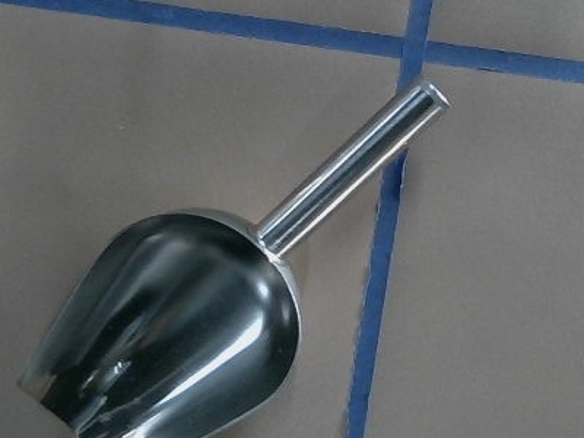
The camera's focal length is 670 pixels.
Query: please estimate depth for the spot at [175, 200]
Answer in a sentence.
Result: Relative to the camera, the spot at [175, 200] sits at a depth of 332mm.
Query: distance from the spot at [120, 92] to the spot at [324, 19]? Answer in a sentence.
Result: The distance from the spot at [120, 92] to the spot at [324, 19] is 105mm.
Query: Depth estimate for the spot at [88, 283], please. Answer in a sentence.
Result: The spot at [88, 283] has a depth from the camera of 304mm.
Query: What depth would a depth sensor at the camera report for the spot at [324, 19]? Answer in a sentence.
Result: From the look of it, the spot at [324, 19] is 317mm from the camera.
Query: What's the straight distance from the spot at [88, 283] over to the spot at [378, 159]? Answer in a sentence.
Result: The distance separating the spot at [88, 283] and the spot at [378, 159] is roughly 141mm.
